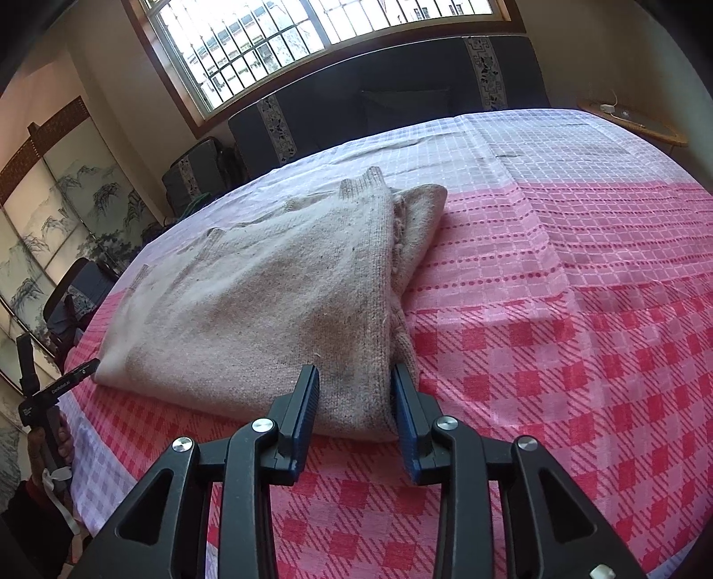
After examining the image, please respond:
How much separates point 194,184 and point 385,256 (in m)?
1.771

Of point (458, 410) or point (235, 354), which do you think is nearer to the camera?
point (458, 410)

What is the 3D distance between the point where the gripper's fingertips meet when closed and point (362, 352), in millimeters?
20

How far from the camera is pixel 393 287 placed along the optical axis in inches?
6.11

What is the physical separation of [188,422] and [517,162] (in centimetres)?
38.3

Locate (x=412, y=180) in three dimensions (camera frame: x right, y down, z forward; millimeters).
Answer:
(60, -128, 266)

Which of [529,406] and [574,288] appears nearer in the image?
[529,406]

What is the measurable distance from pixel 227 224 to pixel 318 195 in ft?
0.649

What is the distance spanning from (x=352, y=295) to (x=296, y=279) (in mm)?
49

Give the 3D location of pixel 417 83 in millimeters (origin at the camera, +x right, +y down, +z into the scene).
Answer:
(253, -894, 834)

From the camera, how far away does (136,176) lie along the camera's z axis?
1466 mm

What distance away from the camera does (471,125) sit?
0.336 metres

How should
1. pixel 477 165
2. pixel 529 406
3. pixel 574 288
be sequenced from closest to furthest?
pixel 529 406 < pixel 574 288 < pixel 477 165

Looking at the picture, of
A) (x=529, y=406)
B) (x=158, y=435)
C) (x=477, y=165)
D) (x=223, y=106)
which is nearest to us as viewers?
(x=529, y=406)

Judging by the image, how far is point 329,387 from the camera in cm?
12.0

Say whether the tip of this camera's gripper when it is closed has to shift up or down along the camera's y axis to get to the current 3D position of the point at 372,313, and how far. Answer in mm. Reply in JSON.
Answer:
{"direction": "up", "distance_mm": 31}

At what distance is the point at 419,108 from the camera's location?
0.850 m

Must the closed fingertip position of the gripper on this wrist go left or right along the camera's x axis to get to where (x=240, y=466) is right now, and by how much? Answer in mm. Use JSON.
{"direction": "left", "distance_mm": 32}

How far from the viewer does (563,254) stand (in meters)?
0.135

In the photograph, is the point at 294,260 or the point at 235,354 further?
the point at 294,260

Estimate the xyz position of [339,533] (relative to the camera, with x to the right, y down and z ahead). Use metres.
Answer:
(-0.007, 0.101, 0.088)

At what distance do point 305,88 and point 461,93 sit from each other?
0.694 meters

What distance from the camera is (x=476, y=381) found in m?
0.115

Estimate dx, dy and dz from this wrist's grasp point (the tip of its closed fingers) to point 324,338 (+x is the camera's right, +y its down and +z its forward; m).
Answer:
(-0.016, -0.019, 0.003)

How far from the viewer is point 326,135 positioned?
1.098 m

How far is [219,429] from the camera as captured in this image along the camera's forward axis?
147 millimetres

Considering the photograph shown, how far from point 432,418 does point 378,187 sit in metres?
0.183
